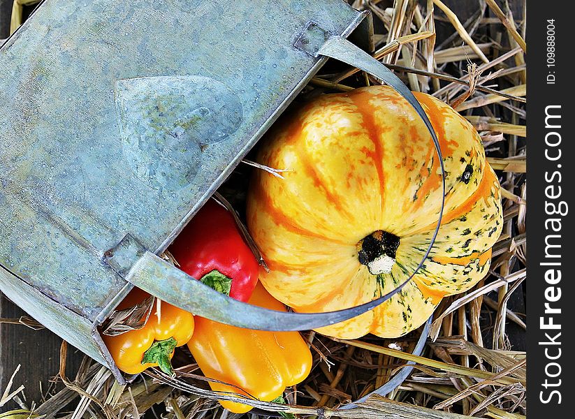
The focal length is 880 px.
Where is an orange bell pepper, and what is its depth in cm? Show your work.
Location: (251, 356)
Edges: (188, 346), (311, 366)
Span in pixels = √((311 − 188)² + (366 − 346)²) = 125 px
Real span ≈ 8.0 cm
Distance from the camera = focal length × real span ÷ span in pixels = 880 × 8.0 ÷ 125 = 56.3 cm
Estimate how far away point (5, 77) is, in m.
0.483
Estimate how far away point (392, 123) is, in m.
0.498
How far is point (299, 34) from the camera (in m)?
0.480
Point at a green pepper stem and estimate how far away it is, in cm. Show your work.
Location: (161, 355)
Edges: (158, 366), (166, 339)
Span in pixels = √((166 − 158)² + (366 − 339)²) = 28 px
Real span ≈ 1.7 cm
Distance from the camera = focal length × real span ÷ span in pixels = 880 × 1.7 ÷ 28 = 53.4 cm
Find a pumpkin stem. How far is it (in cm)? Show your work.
Location: (378, 251)
Edges: (370, 273), (386, 231)
Span in pixels = √((386 − 370)² + (273 − 231)²) = 45 px
Real span ≈ 2.6 cm
Distance from the camera = focal length × real span ÷ span in pixels = 880 × 2.6 ÷ 45 = 50.8 cm
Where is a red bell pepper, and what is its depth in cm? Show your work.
Location: (216, 252)
Edges: (192, 218), (249, 299)
Span in pixels = √((249 − 192)² + (299 − 218)²) = 99 px
Real span ≈ 5.9 cm
Distance from the camera = focal length × real span ÷ span in pixels = 880 × 5.9 ÷ 99 = 52.4 cm
